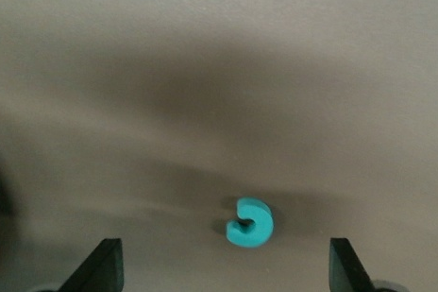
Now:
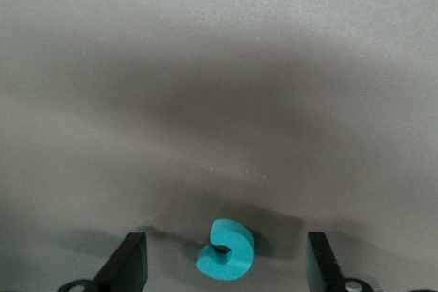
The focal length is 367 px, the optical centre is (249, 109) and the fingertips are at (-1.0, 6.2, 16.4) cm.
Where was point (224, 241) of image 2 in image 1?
[249, 215]
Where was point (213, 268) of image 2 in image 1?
[240, 238]
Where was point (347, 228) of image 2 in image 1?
[345, 200]
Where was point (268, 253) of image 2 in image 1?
[284, 222]
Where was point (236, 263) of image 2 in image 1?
[259, 232]
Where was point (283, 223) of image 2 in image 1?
[295, 198]
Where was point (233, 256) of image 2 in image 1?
[256, 227]
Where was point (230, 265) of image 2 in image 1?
[254, 234]
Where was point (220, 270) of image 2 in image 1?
[245, 239]
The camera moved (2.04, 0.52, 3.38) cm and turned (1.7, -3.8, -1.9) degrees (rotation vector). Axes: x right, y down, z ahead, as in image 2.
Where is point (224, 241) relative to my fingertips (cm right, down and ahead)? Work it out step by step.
In image 1: (249, 215)
Lens distortion: small
Without the rotation = (249, 215) rotated by (-1.7, 3.8, 1.9) degrees = (270, 227)
Shift in x = 270 - 224 = 46 px
Pixels from centre = 270 - 249 = 21 px
Depth = (focal length * move right - pixels from centre * move ahead) / shift = (367 * 2.04 - 21 * 3.38) / 46 = (748.68 - 70.98) / 46 = 677.7 / 46 = 14.7 cm
Right of the camera = (x - centre x) * depth / focal length = (224 - 249) * 14.7 / 367 = -1.0 cm
Down from the camera = (y - centre y) * depth / focal length = (241 - 109) * 14.7 / 367 = 5.3 cm
Offset = (right, down, depth) - fingertips = (-1.0, 5.3, 14.7) - (-1.0, 6.2, 16.4) = (0.0, -0.9, -1.7) cm
Between the fingers? maybe
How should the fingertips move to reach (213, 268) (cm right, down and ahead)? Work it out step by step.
In image 1: (240, 238)
Lens distortion: small
Without the rotation = (240, 238) rotated by (-1.7, 3.8, 1.9) degrees = (260, 250)
Shift in x = 260 - 213 = 47 px
Pixels from centre = 260 - 249 = 11 px
Depth = (focal length * move right - pixels from centre * move ahead) / shift = (367 * 2.04 - 11 * 3.38) / 47 = (748.68 - 37.18) / 47 = 711.5 / 47 = 15.1 cm
Right of the camera = (x - centre x) * depth / focal length = (213 - 249) * 15.1 / 367 = -1.5 cm
Down from the camera = (y - centre y) * depth / focal length = (268 - 109) * 15.1 / 367 = 6.5 cm
Offset = (right, down, depth) - fingertips = (-1.5, 6.5, 15.1) - (-1.0, 6.2, 16.4) = (-0.5, 0.3, -1.3) cm
Between the fingers? yes
